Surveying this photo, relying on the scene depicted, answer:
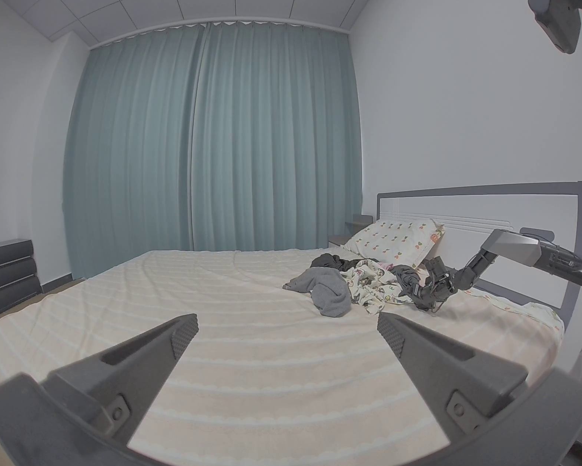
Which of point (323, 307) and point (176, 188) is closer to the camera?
point (323, 307)

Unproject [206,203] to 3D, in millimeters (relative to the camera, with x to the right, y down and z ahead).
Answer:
(-759, -258, 1611)

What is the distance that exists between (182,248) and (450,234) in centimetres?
200.2

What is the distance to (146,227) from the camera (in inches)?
60.75

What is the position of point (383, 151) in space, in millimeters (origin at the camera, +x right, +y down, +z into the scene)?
(796, -686, 1457)

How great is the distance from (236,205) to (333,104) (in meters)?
1.425

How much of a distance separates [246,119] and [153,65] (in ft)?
4.178

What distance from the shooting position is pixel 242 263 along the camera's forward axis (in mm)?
1156

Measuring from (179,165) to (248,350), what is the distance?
1.672m

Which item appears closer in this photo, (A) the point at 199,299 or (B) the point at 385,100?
(A) the point at 199,299

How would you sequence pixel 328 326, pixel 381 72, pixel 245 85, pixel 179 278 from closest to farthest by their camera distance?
pixel 328 326 → pixel 179 278 → pixel 381 72 → pixel 245 85

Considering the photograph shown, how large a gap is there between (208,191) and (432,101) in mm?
1830

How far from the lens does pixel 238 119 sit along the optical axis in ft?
5.125

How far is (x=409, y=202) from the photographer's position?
117.4 centimetres

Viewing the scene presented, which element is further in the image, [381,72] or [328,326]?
[381,72]

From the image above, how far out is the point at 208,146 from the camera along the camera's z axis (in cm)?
153.8

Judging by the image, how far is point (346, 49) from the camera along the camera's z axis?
5.306ft

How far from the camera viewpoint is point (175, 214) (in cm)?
157.2

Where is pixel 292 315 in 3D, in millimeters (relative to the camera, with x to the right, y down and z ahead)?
(6, 270, 602)

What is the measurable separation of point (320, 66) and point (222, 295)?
2.291 metres

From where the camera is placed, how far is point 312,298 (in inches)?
26.10

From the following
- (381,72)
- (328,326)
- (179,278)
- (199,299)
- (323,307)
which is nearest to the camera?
(328,326)

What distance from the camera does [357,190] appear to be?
1895 mm
